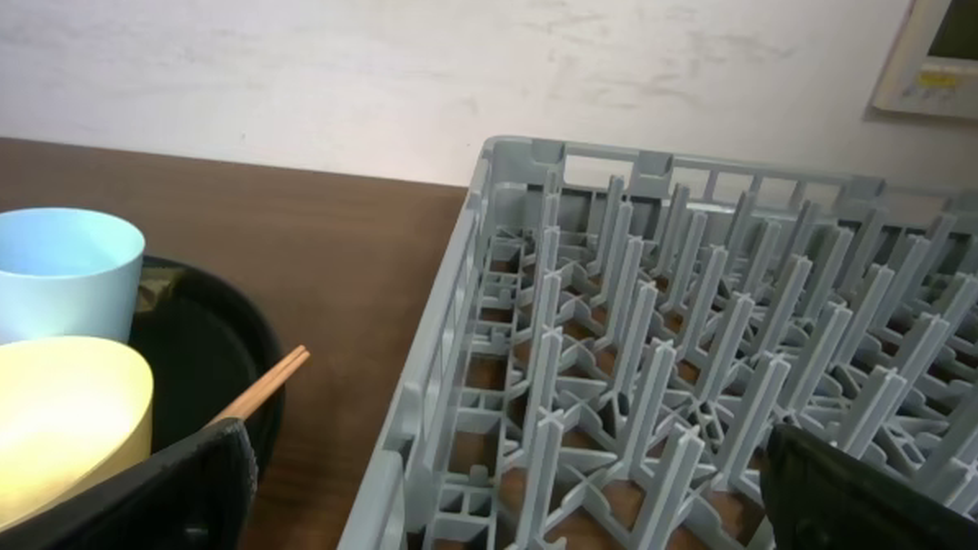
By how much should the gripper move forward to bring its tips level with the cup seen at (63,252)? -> 20.4 centimetres.
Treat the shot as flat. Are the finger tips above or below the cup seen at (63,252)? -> Below.
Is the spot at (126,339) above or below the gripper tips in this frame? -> Above.
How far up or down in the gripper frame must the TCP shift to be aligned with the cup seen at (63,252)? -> Down by 5.5 centimetres.
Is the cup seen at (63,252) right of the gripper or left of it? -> Left.
